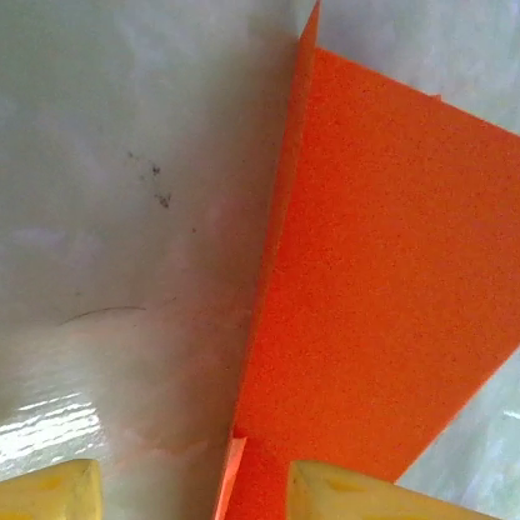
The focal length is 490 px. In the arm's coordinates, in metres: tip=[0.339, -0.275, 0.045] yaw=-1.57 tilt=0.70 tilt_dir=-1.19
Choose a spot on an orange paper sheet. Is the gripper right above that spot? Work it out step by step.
Orange paper sheet: at (428, 238)
Where the gripper would land: (116, 396)
Gap right in the picture ≈ 0.052 m
Gap up in the picture ≈ 0.039 m
Picture right, in the arm's axes = (cos(yaw), sin(yaw)) = (cos(-1.57), sin(-1.57)) = (0.001, -1.000)
Picture up, in the arm's axes = (-sin(yaw), cos(yaw)) = (1.000, 0.001)
Move = gap right × picture right + gap up × picture up = 0.052 × (0.001, -1.000) + 0.039 × (1.000, 0.001) = (0.039, -0.052) m
New position = tip + move = (0.339, -0.275) + (0.039, -0.052) = (0.378, -0.327) m
Distance to move = √(0.039² + (-0.052)²) = 0.065 m
Lined up (within 0.02 m)? 0.065 ≥ 0.02, so no
